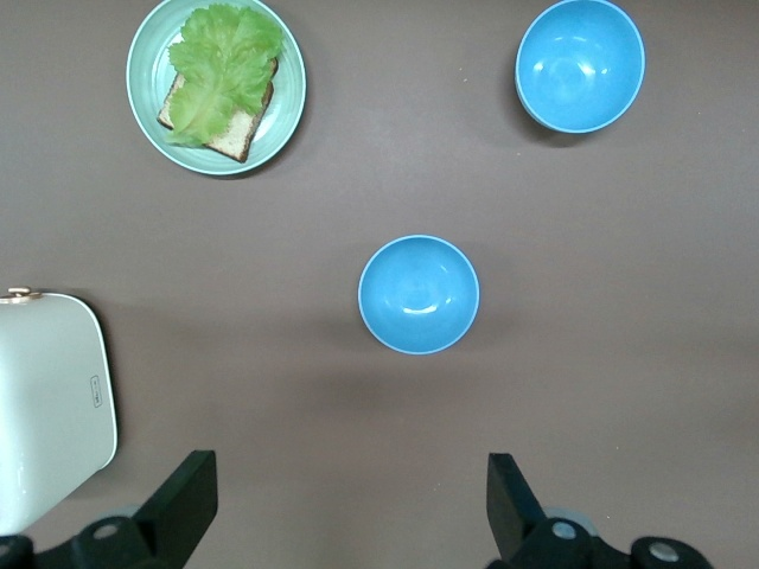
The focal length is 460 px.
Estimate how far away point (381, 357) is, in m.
0.576
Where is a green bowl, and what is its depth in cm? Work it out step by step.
Position in the image: (151, 74)
Endpoints: (127, 87), (305, 87)
Span in the image = 305 - 127 = 178 px
Physical span ~ 19.8 cm
Distance from the camera = focal length * physical span / span in the image = 460 * 19.8 / 178 = 51.2 cm
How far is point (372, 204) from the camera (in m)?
0.548
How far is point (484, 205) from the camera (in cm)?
54.7
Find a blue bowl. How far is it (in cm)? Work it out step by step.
Position in the image: (581, 56)
Endpoints: (516, 66), (644, 66)
Span in the image = 644 - 516 = 128 px
Physical span ~ 13.0 cm
Distance from the camera = focal length * physical span / span in the image = 460 * 13.0 / 128 = 46.7 cm
